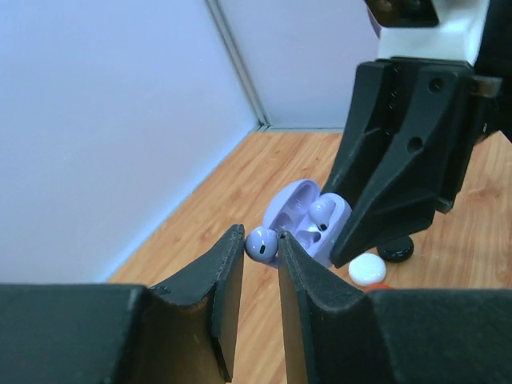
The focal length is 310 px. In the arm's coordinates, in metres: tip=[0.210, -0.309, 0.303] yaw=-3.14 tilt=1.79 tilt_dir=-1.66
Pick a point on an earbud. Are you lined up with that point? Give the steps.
Earbud: pixel (262, 239)
Spot straight below the gripper: (259, 233)
Offset right in the image ≈ 0.002 m
Offset up in the image ≈ -0.007 m
Image right, in the arm's axes = (cos(yaw), sin(yaw)) = (cos(-3.14), sin(-3.14)) = (-1.000, -0.002)
Image up, in the arm's axes = (-sin(yaw), cos(yaw)) = (0.002, -1.000)
Move = offset right × image right + offset up × image up = 0.002 × (-1.000, -0.002) + (-0.007) × (0.002, -1.000) = (-0.002, 0.007) m
Target = tip + move = (0.210, -0.309) + (-0.002, 0.007) = (0.208, -0.302) m
Length of the move = √((-0.002)² + 0.007²) = 0.007 m
Lined up (within 0.02 m)? 0.007 < 0.02, so yes
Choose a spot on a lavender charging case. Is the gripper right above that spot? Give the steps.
Lavender charging case: pixel (286, 211)
Spot straight below the gripper: (259, 233)
Offset right in the image ≈ 0.009 m
Offset up in the image ≈ 0.033 m
Image right, in the arm's axes = (cos(yaw), sin(yaw)) = (cos(-3.14), sin(-3.14)) = (-1.000, -0.002)
Image up, in the arm's axes = (-sin(yaw), cos(yaw)) = (0.002, -1.000)
Move = offset right × image right + offset up × image up = 0.009 × (-1.000, -0.002) + 0.033 × (0.002, -1.000) = (-0.009, -0.033) m
Target = tip + move = (0.210, -0.309) + (-0.009, -0.033) = (0.201, -0.342) m
Length of the move = √((-0.009)² + (-0.033)²) = 0.034 m
Lined up (within 0.02 m)? 0.034 ≥ 0.02, so no
